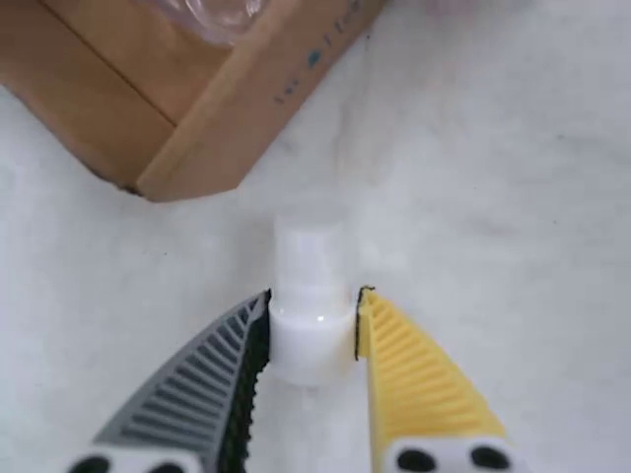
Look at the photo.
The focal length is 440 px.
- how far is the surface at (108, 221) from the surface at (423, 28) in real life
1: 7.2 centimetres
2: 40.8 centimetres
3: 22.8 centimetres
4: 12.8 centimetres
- 4
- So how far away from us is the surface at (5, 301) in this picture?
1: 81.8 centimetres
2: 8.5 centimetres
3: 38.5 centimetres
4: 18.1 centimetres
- 4
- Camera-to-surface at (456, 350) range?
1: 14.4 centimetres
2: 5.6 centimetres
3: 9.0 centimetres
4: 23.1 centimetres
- 1
